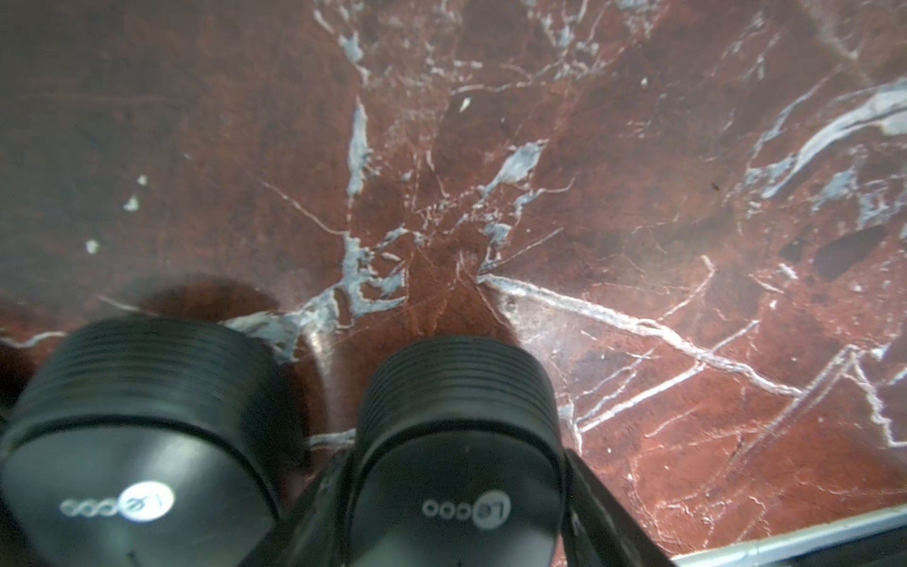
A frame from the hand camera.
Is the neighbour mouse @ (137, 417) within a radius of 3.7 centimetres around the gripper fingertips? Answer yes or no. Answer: No
